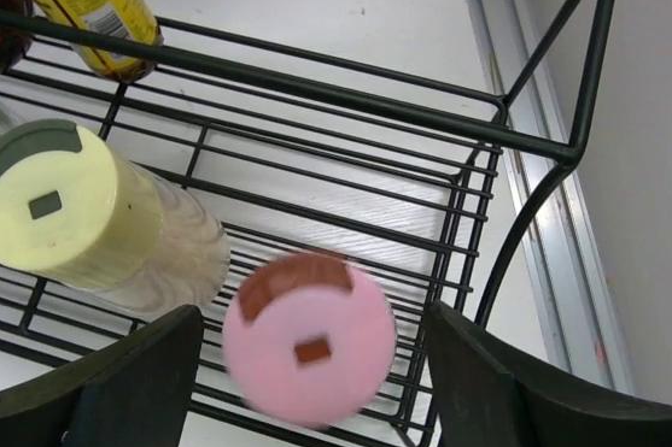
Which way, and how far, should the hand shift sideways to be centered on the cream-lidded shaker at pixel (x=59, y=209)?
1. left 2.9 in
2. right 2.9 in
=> 1
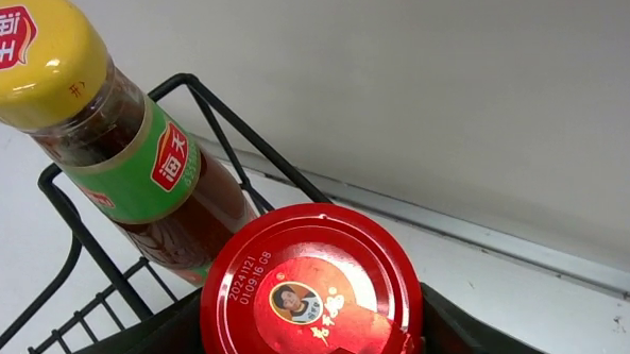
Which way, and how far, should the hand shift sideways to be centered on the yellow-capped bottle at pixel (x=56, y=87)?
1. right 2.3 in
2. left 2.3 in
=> 2
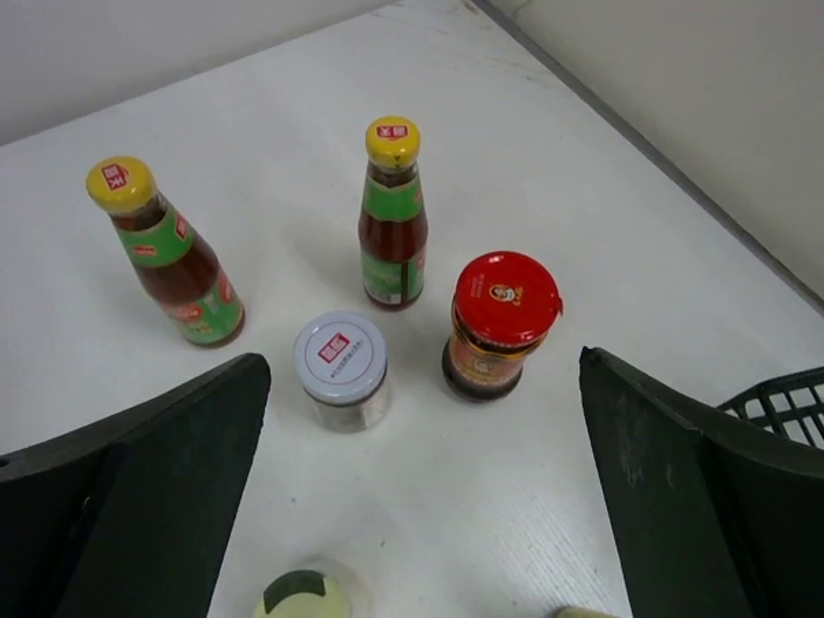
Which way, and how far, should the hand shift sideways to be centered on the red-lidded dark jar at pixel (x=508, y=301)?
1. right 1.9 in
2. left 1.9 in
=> 1
